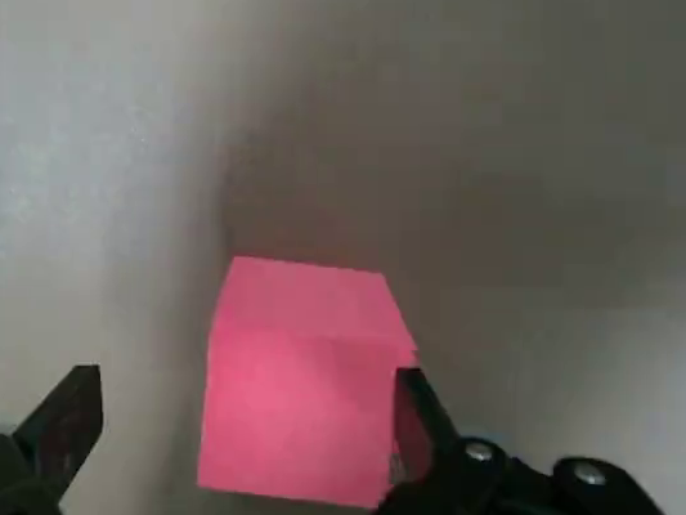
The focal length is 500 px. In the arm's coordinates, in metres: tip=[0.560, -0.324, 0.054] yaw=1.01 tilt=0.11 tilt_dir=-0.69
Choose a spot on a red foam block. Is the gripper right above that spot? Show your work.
Red foam block: at (304, 377)
Where the gripper would land: (251, 375)
Error right in the image ≈ 0.017 m
Error up in the image ≈ 0.003 m
Image right, in the arm's axes = (cos(yaw), sin(yaw)) = (cos(1.01), sin(1.01)) = (0.532, 0.847)
Image up, in the arm's axes = (-sin(yaw), cos(yaw)) = (-0.847, 0.532)
Move = error right × image right + error up × image up = 0.017 × (0.532, 0.847) + 0.003 × (-0.847, 0.532) = (0.007, 0.016) m
Goal = tip + move = (0.560, -0.324) + (0.007, 0.016) = (0.567, -0.308) m
Distance to move = √(0.007² + 0.016²) = 0.017 m
Lined up (within 0.02 m)? 0.017 < 0.02, so yes
